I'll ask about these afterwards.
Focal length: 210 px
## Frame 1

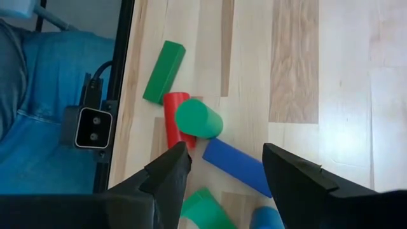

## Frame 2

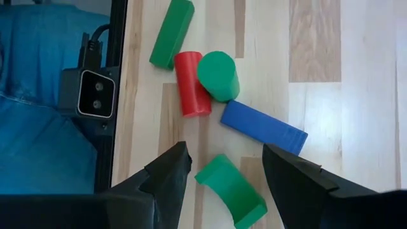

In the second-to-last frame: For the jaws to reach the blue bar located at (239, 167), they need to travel 19 mm to the right, 59 mm down and 71 mm forward.
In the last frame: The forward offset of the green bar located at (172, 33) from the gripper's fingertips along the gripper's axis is 137 mm.
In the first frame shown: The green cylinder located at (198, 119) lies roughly 64 mm from the fingertips.
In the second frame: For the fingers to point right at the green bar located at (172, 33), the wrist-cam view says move up.
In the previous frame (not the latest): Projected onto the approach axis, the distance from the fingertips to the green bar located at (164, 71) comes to 145 mm.
